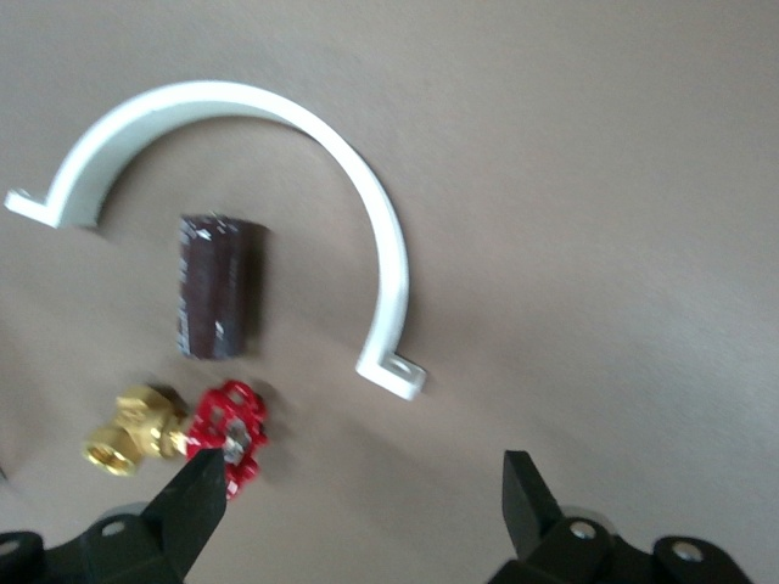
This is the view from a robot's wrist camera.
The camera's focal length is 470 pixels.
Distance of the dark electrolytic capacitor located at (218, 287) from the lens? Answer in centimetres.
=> 20.2cm
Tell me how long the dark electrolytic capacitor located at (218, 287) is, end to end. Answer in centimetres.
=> 6.3cm
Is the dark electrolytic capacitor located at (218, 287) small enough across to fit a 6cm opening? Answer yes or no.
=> Yes
